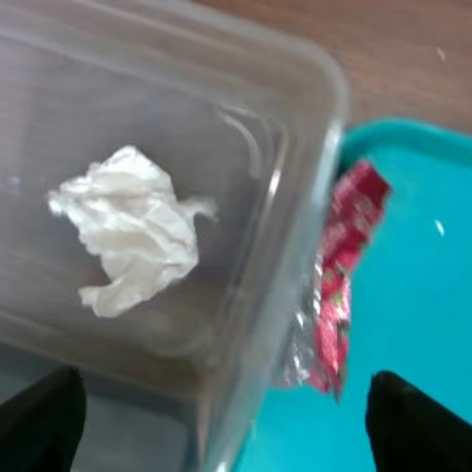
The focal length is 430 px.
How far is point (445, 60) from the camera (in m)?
0.238
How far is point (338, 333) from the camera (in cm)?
24.8
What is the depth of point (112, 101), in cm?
24.7
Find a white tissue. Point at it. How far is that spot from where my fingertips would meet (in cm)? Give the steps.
Where the fingertips would meet: at (223, 388), depth ≈ 9.5 cm
White tissue: at (131, 220), depth ≈ 23.6 cm
Ahead = object depth − fingertip depth = 23.6 − 9.5 = 14.1 cm
Right of the fingertips ≈ -5.2 cm
Down from the fingertips ≈ -4.3 cm
Total distance = √(ahead² + right² + down²) = √(14.1² + (-5.2)² + (-4.3)²) = 15.6 cm
